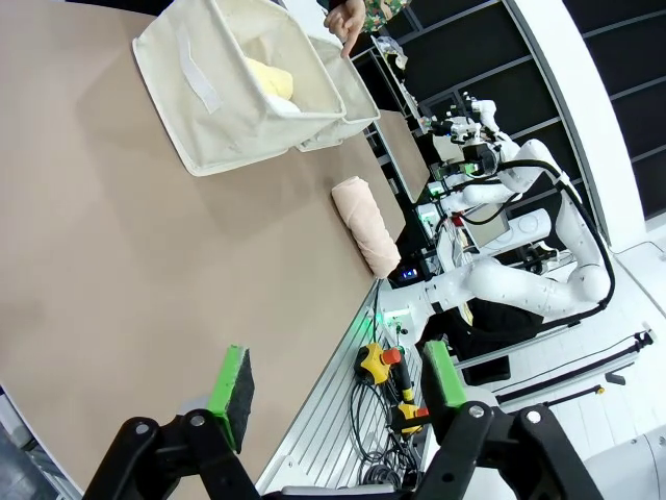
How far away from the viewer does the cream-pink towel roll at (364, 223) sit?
Maybe 756 millimetres.
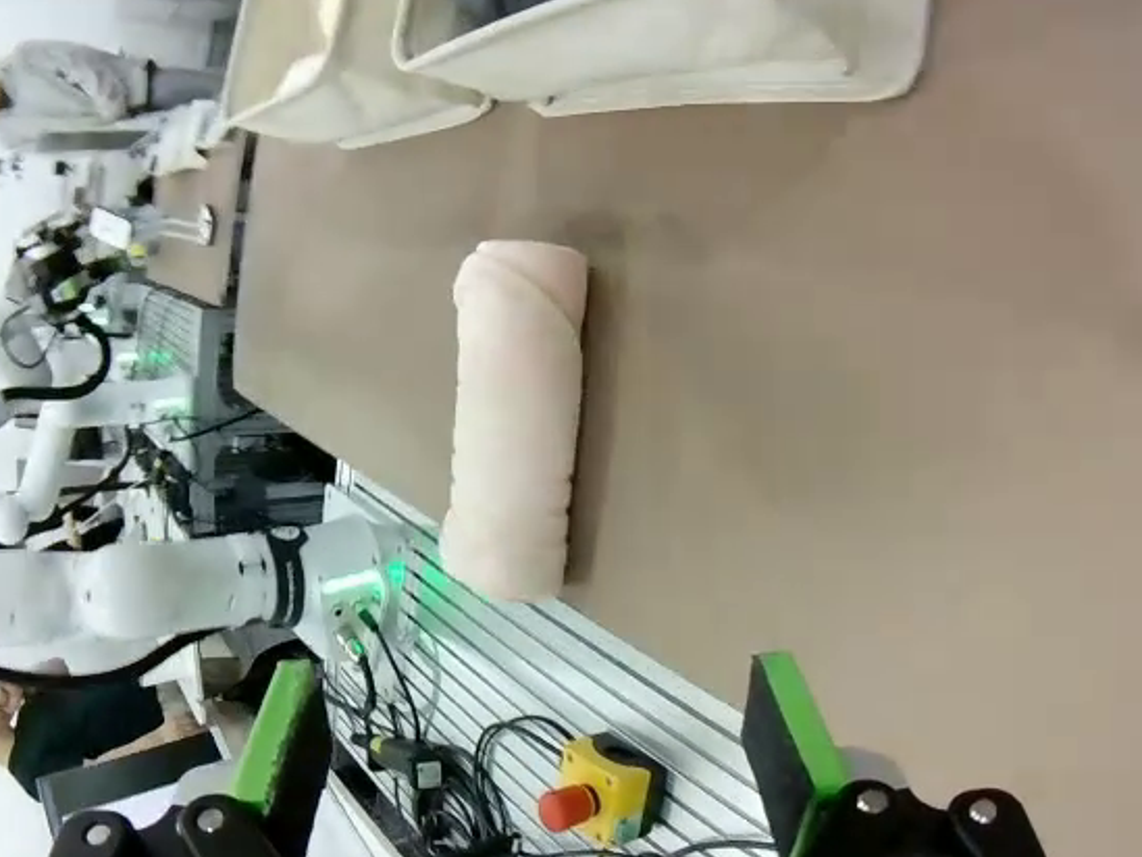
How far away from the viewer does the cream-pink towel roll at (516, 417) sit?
Maybe 429 millimetres.
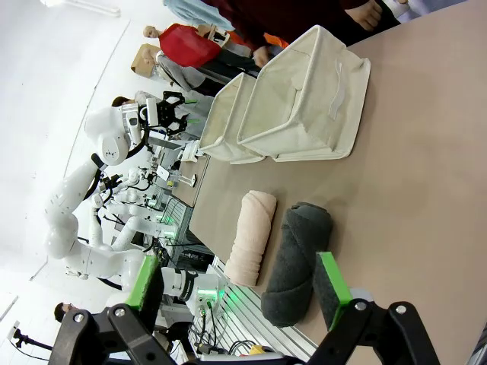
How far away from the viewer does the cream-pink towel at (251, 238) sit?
Maybe 593 millimetres.
